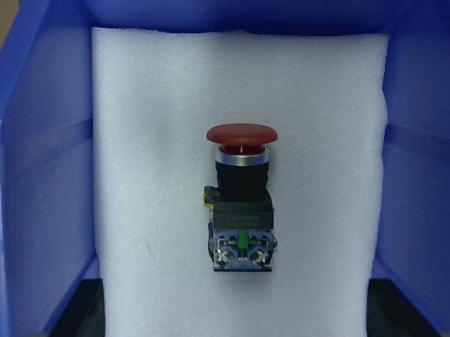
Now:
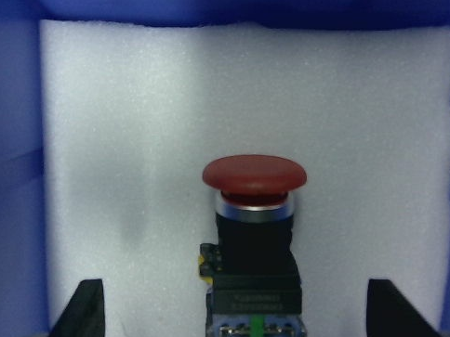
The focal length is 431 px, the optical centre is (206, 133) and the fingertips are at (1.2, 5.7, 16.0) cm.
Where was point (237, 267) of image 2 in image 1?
[230, 198]
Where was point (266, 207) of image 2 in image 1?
[249, 155]
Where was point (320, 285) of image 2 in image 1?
[289, 218]
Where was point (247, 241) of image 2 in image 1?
[237, 179]
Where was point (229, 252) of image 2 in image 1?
[224, 188]
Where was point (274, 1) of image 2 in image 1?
[256, 15]
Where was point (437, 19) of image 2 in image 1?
[371, 28]
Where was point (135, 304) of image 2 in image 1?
[157, 231]
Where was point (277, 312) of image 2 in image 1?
[257, 227]
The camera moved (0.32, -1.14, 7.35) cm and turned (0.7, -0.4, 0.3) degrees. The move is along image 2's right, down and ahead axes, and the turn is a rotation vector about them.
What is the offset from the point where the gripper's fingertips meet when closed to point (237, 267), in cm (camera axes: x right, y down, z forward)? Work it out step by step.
Match in image 1: (230, 198)
Lens distortion: small
Corrected for the turn = (230, 198) rotated by (-0.7, 0.4, -0.3) degrees = (233, 203)
Shift in y = 203 − 267 = -64 px
Pixels from centre = 203 − 133 = 70 px
Depth = (focal length × move down − pixels from centre × move ahead) / shift = (431 × (-1.14) − 70 × 7.35) / (-64) = (-491.34 − 514.5) / (-64) = -1005.84 / (-64) = 15.7 cm
Right of the camera = (x − centre x) × depth / focal length = (237 − 206) × 15.7 / 431 = 1.1 cm
Down from the camera = (y − centre y) × depth / focal length = (267 − 133) × 15.7 / 431 = 4.9 cm
Offset = (right, down, depth) − fingertips = (1.1, 4.9, 15.7) − (1.2, 5.7, 16.0) = (-0.1, -0.8, -0.3) cm
Would closing now pinch that exact spot? yes
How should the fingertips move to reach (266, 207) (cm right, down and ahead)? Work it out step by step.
Match in image 1: (249, 155)
Lens distortion: small
Corrected for the turn = (249, 155) rotated by (-0.7, 0.4, -0.3) degrees = (252, 160)
Shift in y = 160 − 207 = -47 px
Pixels from centre = 160 − 133 = 27 px
Depth = (focal length × move down − pixels from centre × move ahead) / shift = (431 × (-1.14) − 27 × 7.35) / (-47) = (-491.34 − 198.45) / (-47) = -689.79 / (-47) = 14.7 cm
Right of the camera = (x − centre x) × depth / focal length = (266 − 206) × 14.7 / 431 = 2.0 cm
Down from the camera = (y − centre y) × depth / focal length = (207 − 133) × 14.7 / 431 = 2.5 cm
Offset = (right, down, depth) − fingertips = (2.0, 2.5, 14.7) − (1.2, 5.7, 16.0) = (0.8, -3.2, -1.3) cm
Would closing now pinch that exact spot? no
